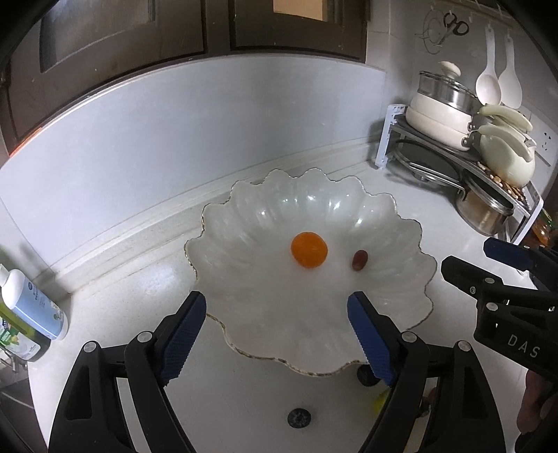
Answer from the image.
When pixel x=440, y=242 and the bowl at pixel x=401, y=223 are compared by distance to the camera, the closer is the bowl at pixel x=401, y=223.
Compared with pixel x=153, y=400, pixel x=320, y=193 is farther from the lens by 28.2 centimeters.
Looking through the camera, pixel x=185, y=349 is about 7.9 centimeters away.
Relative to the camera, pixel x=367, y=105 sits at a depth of 39.7 centimeters.
